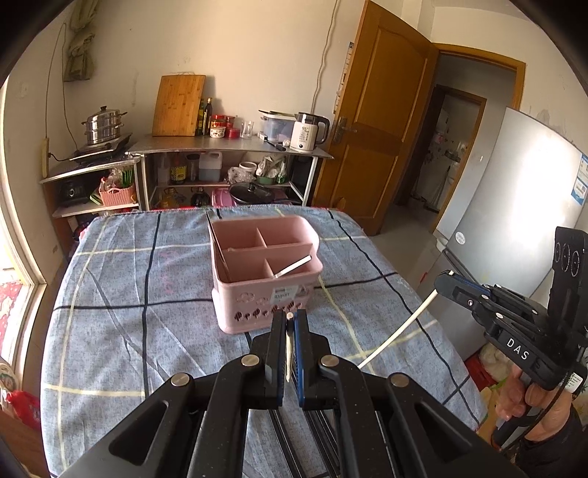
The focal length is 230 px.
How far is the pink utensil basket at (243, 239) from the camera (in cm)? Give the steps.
True size ≈ 16.9 cm
Edges: (263, 217), (270, 325)
Apparent size = √((270 − 263)² + (325 − 217)²) = 108 px
Distance = focal length × true size / apparent size = 230 × 16.9 / 108 = 36.0 cm
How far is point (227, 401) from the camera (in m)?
0.058
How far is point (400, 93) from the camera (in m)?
1.180
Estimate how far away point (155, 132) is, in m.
1.127
